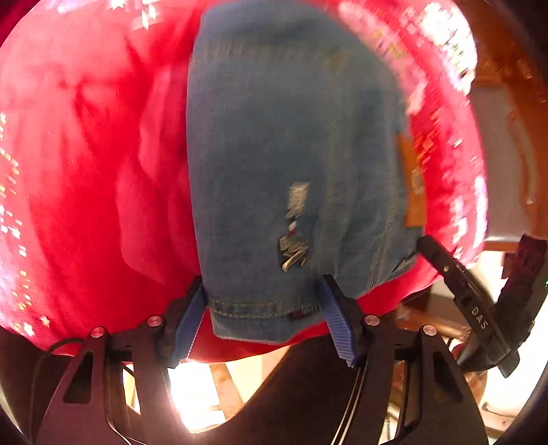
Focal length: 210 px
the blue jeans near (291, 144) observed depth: 10.1 centimeters
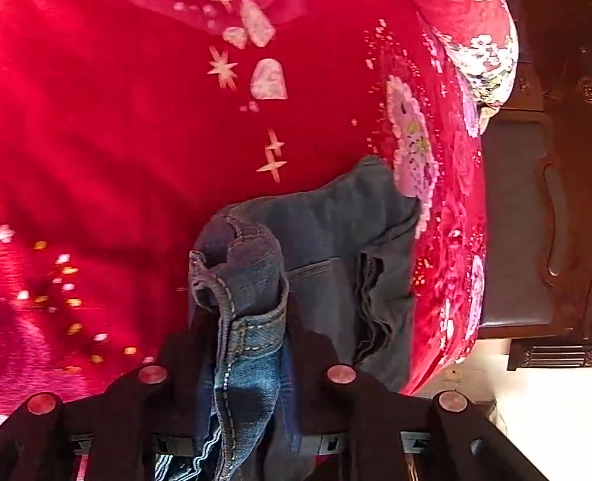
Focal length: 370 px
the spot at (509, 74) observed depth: 84.8 centimeters
